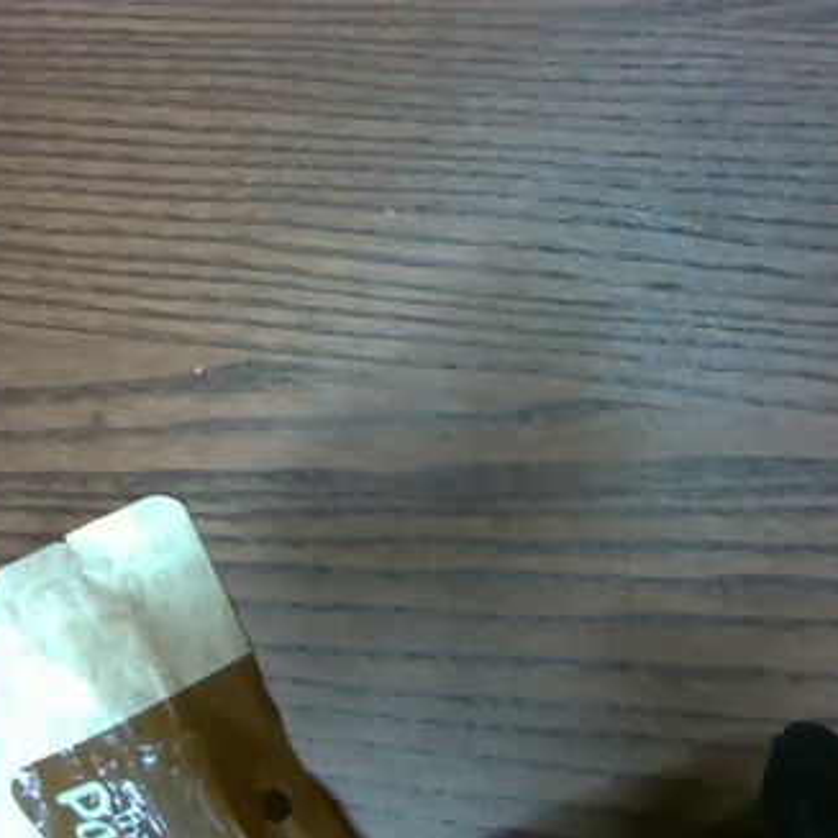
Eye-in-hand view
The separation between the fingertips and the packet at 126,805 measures 0.112 meters.
